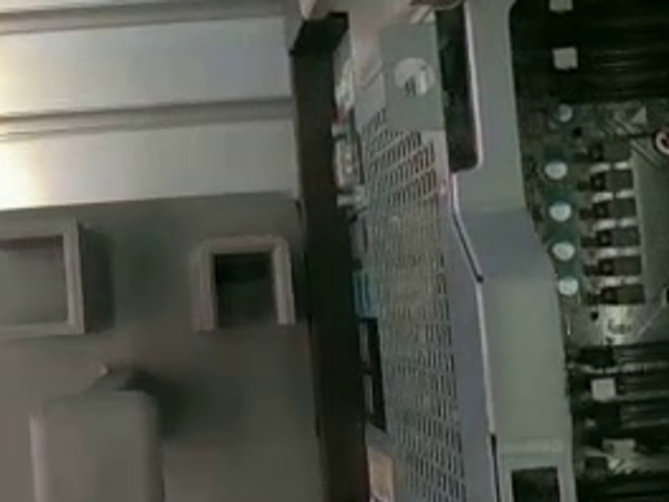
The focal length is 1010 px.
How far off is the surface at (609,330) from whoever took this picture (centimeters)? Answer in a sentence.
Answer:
The z-distance from the camera to the surface at (609,330) is 37.4 centimeters.
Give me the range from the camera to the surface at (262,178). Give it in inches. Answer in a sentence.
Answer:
In camera coordinates, the surface at (262,178) has a depth of 14.8 inches.
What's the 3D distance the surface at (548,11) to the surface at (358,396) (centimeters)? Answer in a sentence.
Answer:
The straight-line distance between the surface at (548,11) and the surface at (358,396) is 15.1 centimeters.
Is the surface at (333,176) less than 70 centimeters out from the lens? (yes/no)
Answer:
Yes.
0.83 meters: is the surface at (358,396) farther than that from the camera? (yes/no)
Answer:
No.
